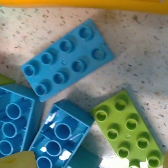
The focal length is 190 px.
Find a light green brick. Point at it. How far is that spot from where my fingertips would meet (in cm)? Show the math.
Where the fingertips would meet: at (99, 160), depth ~ 9.3 cm
Light green brick: at (127, 134), depth ~ 14.2 cm
Forward = object depth - fingertip depth = 14.2 - 9.3 = 4.9 cm
Right of the fingertips ~ 2.2 cm
Down from the fingertips ~ -0.1 cm
Total distance = sqrt(forward**2 + right**2 + down**2) = sqrt(4.9**2 + 2.2**2 + (-0.1)**2) = 5.4 cm
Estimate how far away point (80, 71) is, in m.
0.128
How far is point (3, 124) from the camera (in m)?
0.147
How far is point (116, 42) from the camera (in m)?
0.143
